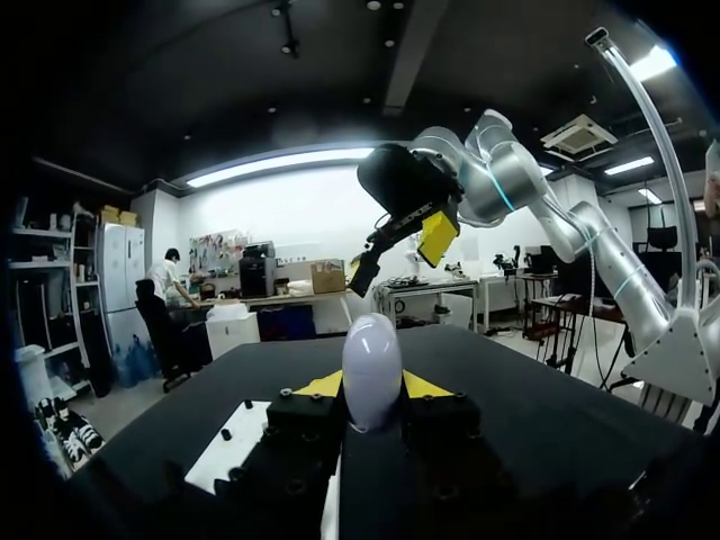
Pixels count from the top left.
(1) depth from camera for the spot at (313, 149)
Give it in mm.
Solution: 2507 mm.
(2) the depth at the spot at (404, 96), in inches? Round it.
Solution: 82 in.
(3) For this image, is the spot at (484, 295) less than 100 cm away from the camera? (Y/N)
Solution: N.
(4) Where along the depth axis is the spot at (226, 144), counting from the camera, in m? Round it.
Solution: 2.50 m.
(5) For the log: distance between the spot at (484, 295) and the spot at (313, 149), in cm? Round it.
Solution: 289 cm.
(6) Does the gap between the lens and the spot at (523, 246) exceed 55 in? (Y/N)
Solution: Y.
